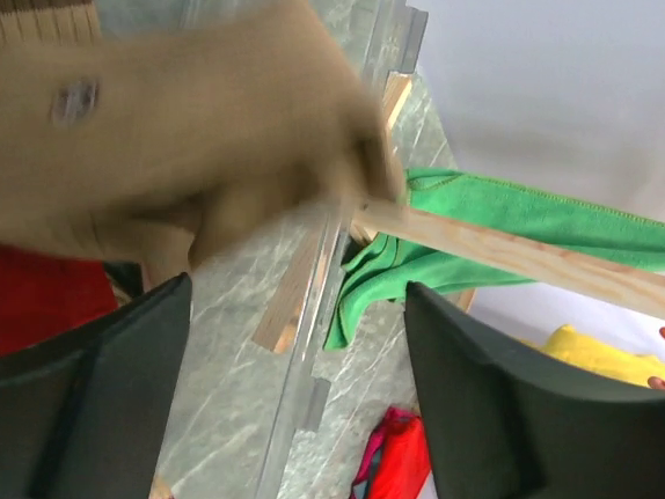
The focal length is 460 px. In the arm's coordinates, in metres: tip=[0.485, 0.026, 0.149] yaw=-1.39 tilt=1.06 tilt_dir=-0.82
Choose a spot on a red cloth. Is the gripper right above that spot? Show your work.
Red cloth: pixel (12, 298)
Spot straight below the gripper: (180, 247)
Error right in the image: about -0.050 m
Error up in the image: about -0.011 m
Image right, in the arm's axes = (cos(yaw), sin(yaw)) = (cos(-1.39), sin(-1.39)) = (0.180, -0.984)
Image up, in the arm's axes = (-sin(yaw), cos(yaw)) = (0.984, 0.180)
Move = error right * image right + error up * image up = -0.050 * (0.180, -0.984) + (-0.011) * (0.984, 0.180) = (-0.020, 0.047) m
Target = tip + move = (0.485, 0.026) + (-0.020, 0.047) = (0.465, 0.073) m
Distance to move = sqrt((-0.020)^2 + 0.047^2) = 0.051 m
Lined up (within 0.02 m)? 0.051 >= 0.02, so no
